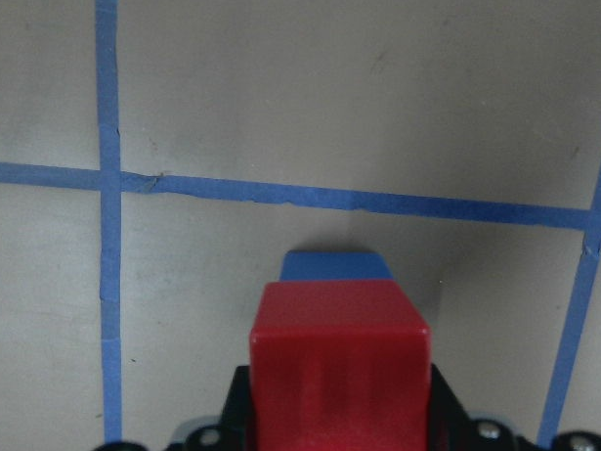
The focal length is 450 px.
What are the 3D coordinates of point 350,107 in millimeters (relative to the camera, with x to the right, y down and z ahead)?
(23, -55, 211)

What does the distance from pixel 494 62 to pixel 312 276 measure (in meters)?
0.13

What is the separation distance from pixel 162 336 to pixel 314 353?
13.3 centimetres

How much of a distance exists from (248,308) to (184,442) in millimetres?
126

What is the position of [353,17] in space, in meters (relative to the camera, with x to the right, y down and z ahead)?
(0.023, -0.093, 0.202)

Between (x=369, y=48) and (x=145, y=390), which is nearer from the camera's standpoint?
(x=369, y=48)

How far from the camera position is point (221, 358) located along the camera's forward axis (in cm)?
24.1

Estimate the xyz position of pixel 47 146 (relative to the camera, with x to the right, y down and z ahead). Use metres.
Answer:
(-0.121, -0.038, 0.218)

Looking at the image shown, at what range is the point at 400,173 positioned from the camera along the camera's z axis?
217 millimetres

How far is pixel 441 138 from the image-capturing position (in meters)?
0.21

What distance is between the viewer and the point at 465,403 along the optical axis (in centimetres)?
24.4

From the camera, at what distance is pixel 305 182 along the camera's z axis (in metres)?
0.22

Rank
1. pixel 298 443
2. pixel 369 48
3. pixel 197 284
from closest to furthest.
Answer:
pixel 298 443, pixel 369 48, pixel 197 284

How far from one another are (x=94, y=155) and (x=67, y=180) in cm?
1.9

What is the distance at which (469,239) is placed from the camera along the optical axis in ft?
0.73

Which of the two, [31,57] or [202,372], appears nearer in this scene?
[31,57]

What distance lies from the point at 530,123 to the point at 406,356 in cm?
13.9

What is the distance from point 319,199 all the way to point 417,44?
0.08m

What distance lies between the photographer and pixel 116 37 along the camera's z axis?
0.21m

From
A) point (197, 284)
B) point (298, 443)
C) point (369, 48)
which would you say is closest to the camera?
point (298, 443)

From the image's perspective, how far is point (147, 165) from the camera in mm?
219

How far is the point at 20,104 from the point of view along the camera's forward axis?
0.700 ft

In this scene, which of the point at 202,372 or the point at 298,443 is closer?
the point at 298,443
